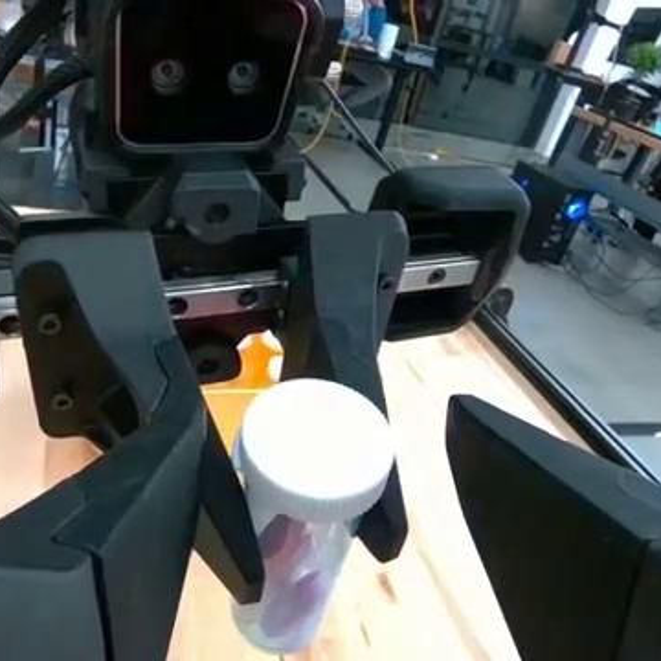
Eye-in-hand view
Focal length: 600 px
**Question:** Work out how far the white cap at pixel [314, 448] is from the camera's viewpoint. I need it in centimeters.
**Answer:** 9.8 cm

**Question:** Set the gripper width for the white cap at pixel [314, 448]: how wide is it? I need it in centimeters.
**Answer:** 2.5 cm

